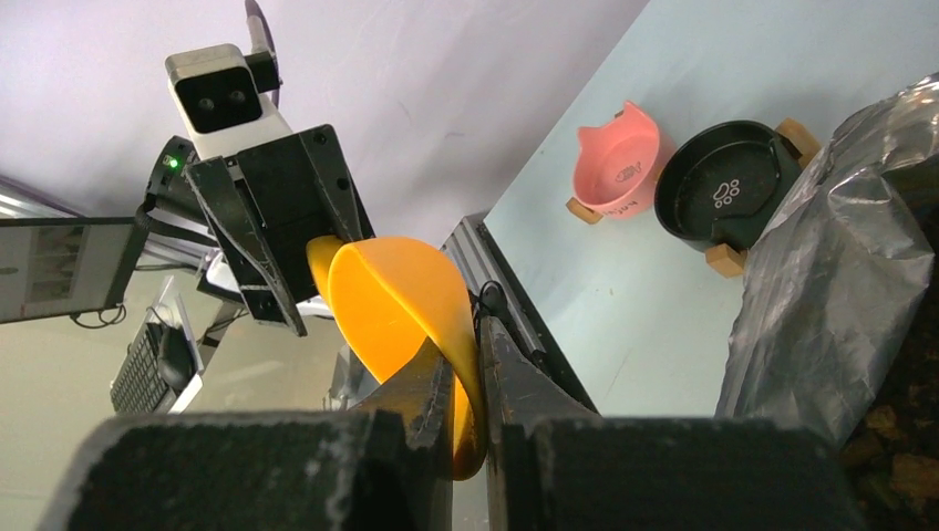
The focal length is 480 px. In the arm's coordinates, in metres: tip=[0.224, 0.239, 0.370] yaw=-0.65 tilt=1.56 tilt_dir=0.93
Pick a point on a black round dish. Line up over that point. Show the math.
Black round dish: pixel (732, 172)
Where the gripper would land: (850, 496)
Error right in the image: about 0.033 m (measured parallel to the ground, though from here the point appears left of the landing spot)
Error up in the image: about 0.291 m
Image right, in the arm's axes = (cos(yaw), sin(yaw)) = (cos(-0.65), sin(-0.65)) = (0.796, -0.605)
Image up, in the arm's axes = (-sin(yaw), cos(yaw)) = (0.605, 0.796)
Move = error right * image right + error up * image up = 0.033 * (0.796, -0.605) + 0.291 * (0.605, 0.796) = (0.202, 0.212) m
Target = tip + move = (0.224, 0.239) + (0.202, 0.212) = (0.426, 0.451) m
Length of the move = sqrt(0.202^2 + 0.212^2) = 0.293 m
Lined up before moving (within 0.02 m)? 0.293 >= 0.02, so no
